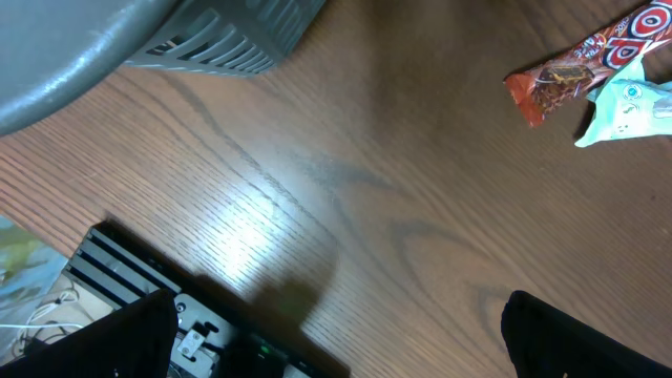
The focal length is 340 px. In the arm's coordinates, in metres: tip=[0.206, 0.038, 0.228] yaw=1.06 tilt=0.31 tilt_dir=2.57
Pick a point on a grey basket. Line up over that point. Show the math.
Grey basket: pixel (253, 33)
Going straight down, the gripper lands at: (332, 188)
Error right in the picture ≈ -0.041 m
Error up in the picture ≈ 0.100 m
Picture right, in the arm's axes = (cos(yaw), sin(yaw)) = (cos(1.06), sin(1.06)) = (0.489, 0.872)
Picture up, in the arm's axes = (-sin(yaw), cos(yaw)) = (-0.872, 0.489)
Move = error right × picture right + error up × picture up = -0.041 × (0.489, 0.872) + 0.100 × (-0.872, 0.489) = (-0.107, 0.013) m
Goal = tip + move = (0.206, 0.038) + (-0.107, 0.013) = (0.099, 0.051) m
Length of the move = √((-0.107)² + 0.013²) = 0.108 m
Lined up before the move (within 0.02 m)? 0.108 ≥ 0.02, so no
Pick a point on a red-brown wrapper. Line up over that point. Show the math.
Red-brown wrapper: pixel (561, 79)
Going straight down, the gripper lands at: (332, 188)
Error right in the picture ≈ 0.205 m
Error up in the picture ≈ 0.105 m
Picture right, in the arm's axes = (cos(yaw), sin(yaw)) = (cos(1.06), sin(1.06)) = (0.489, 0.872)
Picture up, in the arm's axes = (-sin(yaw), cos(yaw)) = (-0.872, 0.489)
Move = error right × picture right + error up × picture up = 0.205 × (0.489, 0.872) + 0.105 × (-0.872, 0.489) = (0.009, 0.230) m
Goal = tip + move = (0.206, 0.038) + (0.009, 0.230) = (0.215, 0.268) m
Length of the move = √(0.009² + 0.230²) = 0.230 m
Lined up before the move (within 0.02 m)? 0.230 ≥ 0.02, so no
